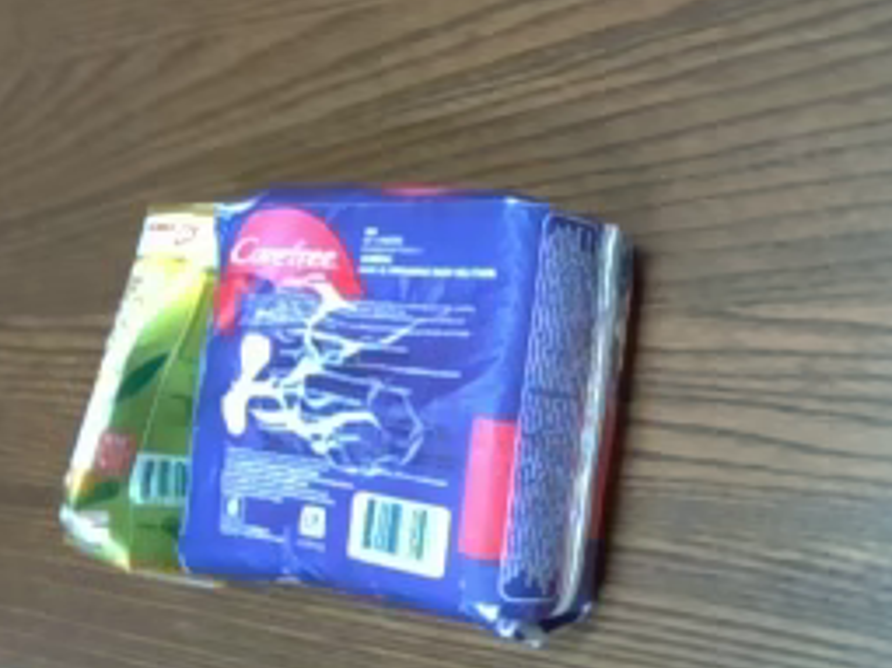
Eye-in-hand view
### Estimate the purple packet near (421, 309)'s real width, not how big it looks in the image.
The purple packet near (421, 309): about 5.1 inches.

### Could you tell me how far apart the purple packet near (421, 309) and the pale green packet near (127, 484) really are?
Around 5.0 inches.

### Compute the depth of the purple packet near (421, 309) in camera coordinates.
Close to 12.8 inches.

